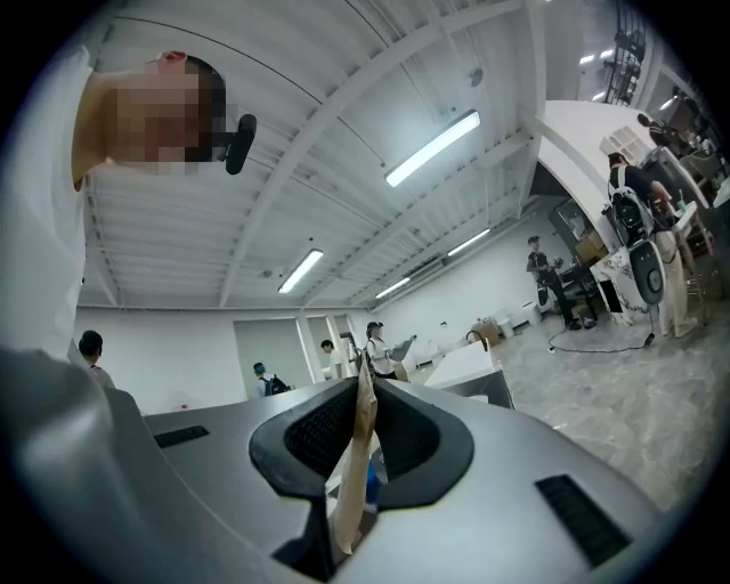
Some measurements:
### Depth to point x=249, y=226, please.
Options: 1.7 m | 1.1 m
1.7 m

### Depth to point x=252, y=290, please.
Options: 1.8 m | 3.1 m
3.1 m

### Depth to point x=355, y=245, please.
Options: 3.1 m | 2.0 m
3.1 m

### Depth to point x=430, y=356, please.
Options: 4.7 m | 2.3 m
4.7 m

